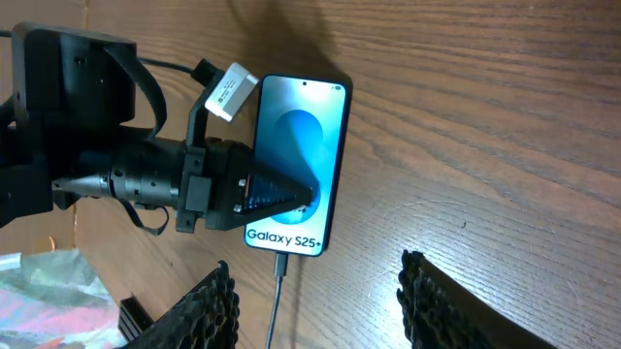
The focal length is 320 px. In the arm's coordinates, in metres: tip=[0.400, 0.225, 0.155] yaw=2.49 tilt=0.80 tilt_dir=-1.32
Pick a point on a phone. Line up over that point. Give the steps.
Phone: at (301, 131)
Going straight down, the gripper lands at: (452, 229)
Offset right in the picture: about -0.119 m
Offset up in the picture: about 0.078 m
Picture right, in the arm's axes = (cos(yaw), sin(yaw)) = (cos(2.49), sin(2.49)) = (-0.795, 0.606)
Picture up, in the arm's axes = (-sin(yaw), cos(yaw)) = (-0.606, -0.795)
Move = offset right * picture right + offset up * picture up = -0.119 * (-0.795, 0.606) + 0.078 * (-0.606, -0.795) = (0.047, -0.134) m
Target = tip + move = (0.400, 0.225) + (0.047, -0.134) = (0.447, 0.091) m
Length of the move = sqrt(0.047^2 + (-0.134)^2) = 0.142 m
Lined up already (within 0.02 m)? 0.142 >= 0.02, so no
